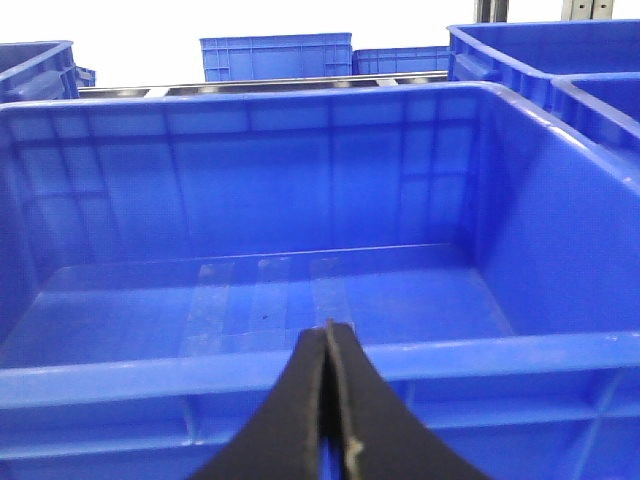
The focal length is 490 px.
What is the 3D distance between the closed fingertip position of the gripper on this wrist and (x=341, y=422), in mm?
40

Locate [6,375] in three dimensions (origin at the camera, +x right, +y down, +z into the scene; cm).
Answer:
(-9.2, 4.2, 14.3)

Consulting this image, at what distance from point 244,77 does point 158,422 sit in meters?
1.05

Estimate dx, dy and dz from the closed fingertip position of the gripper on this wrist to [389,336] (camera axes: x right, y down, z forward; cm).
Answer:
(4.9, 4.9, 25.1)

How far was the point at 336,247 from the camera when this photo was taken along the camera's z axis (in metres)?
0.47

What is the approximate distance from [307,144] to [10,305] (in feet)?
0.88

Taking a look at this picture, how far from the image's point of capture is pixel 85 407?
146 mm

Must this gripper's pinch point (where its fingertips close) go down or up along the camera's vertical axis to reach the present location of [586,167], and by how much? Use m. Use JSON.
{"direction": "up", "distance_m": 0.068}

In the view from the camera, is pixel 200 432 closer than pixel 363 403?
No

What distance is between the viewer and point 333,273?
43.9 centimetres

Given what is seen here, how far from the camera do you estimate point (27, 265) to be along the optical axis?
0.42 m

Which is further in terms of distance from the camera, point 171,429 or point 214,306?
point 214,306

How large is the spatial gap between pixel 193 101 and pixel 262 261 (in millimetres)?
155

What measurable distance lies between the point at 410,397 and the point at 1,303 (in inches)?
14.12

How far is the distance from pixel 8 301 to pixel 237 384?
0.34 metres

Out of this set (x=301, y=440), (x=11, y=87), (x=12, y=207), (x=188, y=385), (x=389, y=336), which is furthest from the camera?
(x=11, y=87)

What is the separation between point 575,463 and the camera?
6.95 inches

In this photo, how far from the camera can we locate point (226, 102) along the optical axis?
39.4 cm

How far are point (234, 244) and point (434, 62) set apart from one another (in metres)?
0.98

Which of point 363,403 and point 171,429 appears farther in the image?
point 171,429

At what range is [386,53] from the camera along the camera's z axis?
124.9 cm

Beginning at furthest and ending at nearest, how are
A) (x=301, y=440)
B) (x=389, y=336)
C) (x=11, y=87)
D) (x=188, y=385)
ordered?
(x=11, y=87)
(x=389, y=336)
(x=188, y=385)
(x=301, y=440)

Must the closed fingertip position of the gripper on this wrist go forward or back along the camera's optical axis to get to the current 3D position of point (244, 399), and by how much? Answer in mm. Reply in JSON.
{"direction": "forward", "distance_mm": 28}

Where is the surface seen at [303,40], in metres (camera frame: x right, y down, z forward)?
(-0.045, -0.416, 1.084)

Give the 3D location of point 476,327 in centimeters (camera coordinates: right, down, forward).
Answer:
(11.6, 7.5, 37.4)

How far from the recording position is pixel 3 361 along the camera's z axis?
360mm

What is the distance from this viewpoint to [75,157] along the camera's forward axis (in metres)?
0.41
